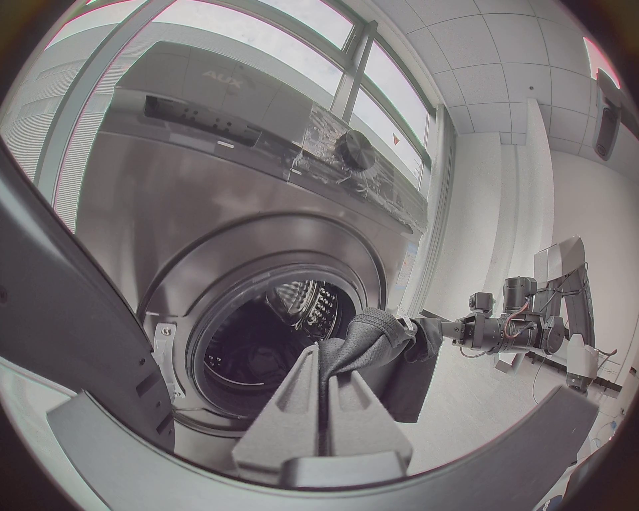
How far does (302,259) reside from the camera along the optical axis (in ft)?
0.761

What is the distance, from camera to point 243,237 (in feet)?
0.589

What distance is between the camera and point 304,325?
24.33 inches

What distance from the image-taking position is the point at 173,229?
133 mm

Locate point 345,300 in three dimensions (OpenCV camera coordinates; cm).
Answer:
(5.1, 8.9, 32.9)

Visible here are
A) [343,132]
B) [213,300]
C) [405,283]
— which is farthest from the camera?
[405,283]

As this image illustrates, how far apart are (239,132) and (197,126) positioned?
0.138 ft

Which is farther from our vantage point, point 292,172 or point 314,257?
point 314,257

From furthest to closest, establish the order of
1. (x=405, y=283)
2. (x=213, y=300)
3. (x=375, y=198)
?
(x=405, y=283) → (x=375, y=198) → (x=213, y=300)

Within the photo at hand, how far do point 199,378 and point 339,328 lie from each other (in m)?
0.297

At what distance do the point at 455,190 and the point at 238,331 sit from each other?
2.759m

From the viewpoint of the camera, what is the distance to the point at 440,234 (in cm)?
187.6

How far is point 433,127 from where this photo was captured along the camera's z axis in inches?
67.37

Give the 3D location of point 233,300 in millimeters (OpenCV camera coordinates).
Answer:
(-99, 53, 184)

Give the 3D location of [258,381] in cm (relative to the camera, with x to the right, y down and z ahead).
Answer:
(-13.9, 29.0, 32.8)

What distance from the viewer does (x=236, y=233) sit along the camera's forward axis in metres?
0.173

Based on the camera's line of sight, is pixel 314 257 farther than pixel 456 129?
No

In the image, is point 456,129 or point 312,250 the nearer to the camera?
point 312,250

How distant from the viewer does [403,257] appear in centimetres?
37.0

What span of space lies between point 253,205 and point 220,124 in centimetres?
9.0

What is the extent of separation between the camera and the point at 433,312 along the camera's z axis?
1.975m

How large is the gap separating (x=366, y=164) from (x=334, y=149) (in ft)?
0.183

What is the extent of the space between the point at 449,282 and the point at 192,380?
8.276ft
